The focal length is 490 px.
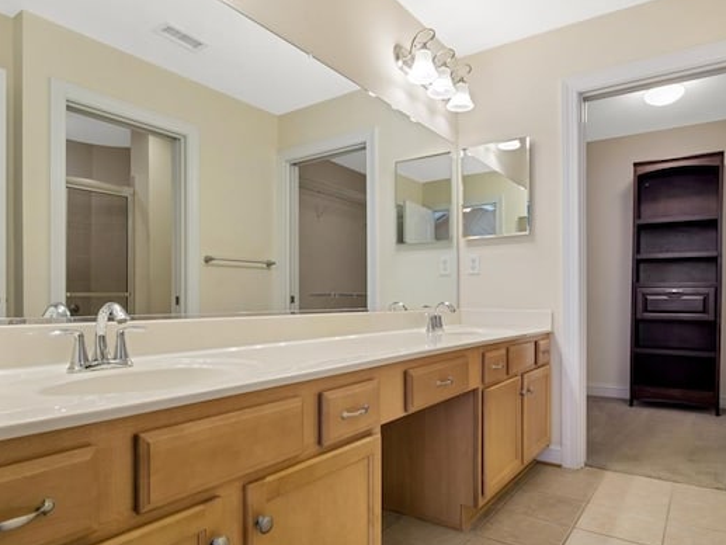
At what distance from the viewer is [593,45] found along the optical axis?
2.67 metres

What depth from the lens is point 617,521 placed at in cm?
208

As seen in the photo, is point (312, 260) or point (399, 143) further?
point (399, 143)

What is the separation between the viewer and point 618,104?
12.5 ft

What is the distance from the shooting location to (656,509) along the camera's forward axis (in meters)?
2.20

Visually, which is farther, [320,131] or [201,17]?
[320,131]

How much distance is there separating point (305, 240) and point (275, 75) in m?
0.63

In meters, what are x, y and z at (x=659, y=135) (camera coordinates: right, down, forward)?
(2.54, -1.18, 4.36)

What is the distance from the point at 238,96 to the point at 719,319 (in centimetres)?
405

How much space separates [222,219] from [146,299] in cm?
39

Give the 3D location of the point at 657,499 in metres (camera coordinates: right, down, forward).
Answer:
(1.32, 1.02, 2.30)

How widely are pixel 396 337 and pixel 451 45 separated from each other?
1.81m

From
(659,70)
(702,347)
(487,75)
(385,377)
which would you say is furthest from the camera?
(702,347)

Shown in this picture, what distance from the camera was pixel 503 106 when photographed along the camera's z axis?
9.53 feet

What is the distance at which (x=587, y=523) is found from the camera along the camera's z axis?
6.75ft

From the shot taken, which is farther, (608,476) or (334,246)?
(608,476)

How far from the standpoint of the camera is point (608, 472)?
264 cm

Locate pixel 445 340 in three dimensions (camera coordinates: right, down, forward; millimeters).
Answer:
(354, 294, 2146)

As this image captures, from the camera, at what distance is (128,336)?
1256mm

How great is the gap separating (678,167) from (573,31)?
2.00 metres

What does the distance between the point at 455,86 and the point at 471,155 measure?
41cm

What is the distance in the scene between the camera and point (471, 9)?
98.8 inches

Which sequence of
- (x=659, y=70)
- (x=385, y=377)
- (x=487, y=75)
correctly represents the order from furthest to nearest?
(x=487, y=75) → (x=659, y=70) → (x=385, y=377)
